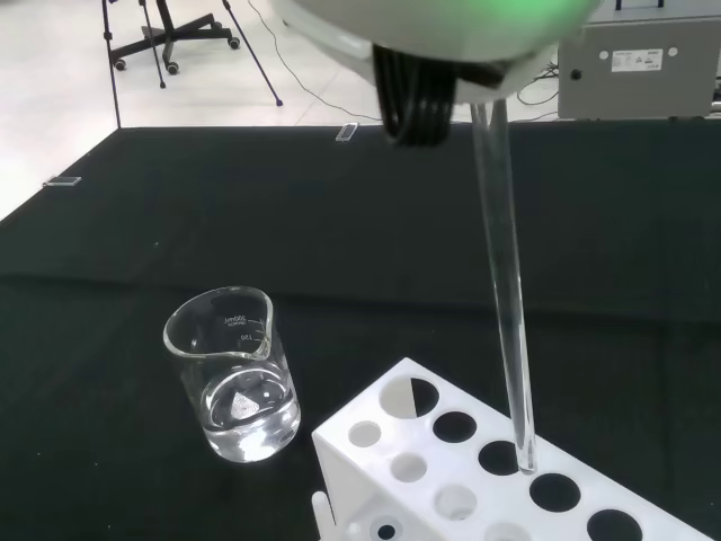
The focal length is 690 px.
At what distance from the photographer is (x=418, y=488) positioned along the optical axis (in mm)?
315

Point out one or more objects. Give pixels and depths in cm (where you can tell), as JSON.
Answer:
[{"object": "white plastic test tube rack", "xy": [496, 486], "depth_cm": 30.9}, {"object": "small clear glass beaker", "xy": [234, 378]}]

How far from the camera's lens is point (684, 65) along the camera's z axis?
2.025 meters

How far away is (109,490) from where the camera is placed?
0.455 m

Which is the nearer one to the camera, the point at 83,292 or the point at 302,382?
the point at 302,382

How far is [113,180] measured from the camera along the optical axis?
84.0cm

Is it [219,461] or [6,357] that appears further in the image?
[6,357]

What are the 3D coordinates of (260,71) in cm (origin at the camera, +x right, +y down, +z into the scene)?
(-49.3, -95.9, 330.4)

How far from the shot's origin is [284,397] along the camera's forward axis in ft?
1.474

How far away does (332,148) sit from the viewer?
0.826 meters

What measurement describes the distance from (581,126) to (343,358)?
1.408 feet

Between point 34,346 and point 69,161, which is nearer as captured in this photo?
point 34,346

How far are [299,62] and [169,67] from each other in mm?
671

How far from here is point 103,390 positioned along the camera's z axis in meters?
0.535

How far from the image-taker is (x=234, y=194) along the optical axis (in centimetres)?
76.7

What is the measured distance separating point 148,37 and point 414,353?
364.3cm

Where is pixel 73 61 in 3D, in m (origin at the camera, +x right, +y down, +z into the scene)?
(-1.598, -1.161, 3.828)

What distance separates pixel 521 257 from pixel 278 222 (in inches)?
9.83
